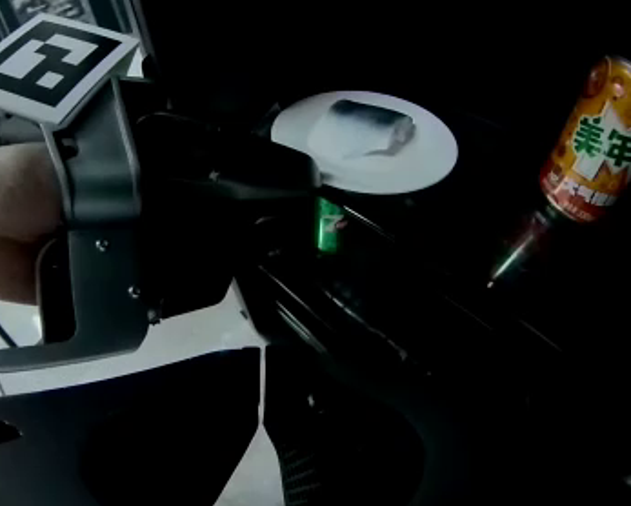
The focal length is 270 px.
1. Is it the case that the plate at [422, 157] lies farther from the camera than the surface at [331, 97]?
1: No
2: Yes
1: No
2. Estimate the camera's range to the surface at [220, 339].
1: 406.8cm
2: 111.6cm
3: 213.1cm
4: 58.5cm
4: 58.5cm
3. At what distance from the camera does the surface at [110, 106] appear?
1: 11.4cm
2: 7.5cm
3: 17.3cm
2: 7.5cm
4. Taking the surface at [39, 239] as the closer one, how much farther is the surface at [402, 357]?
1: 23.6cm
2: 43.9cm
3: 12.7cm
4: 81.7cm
2: 43.9cm
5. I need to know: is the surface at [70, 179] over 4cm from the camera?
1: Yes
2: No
1: Yes
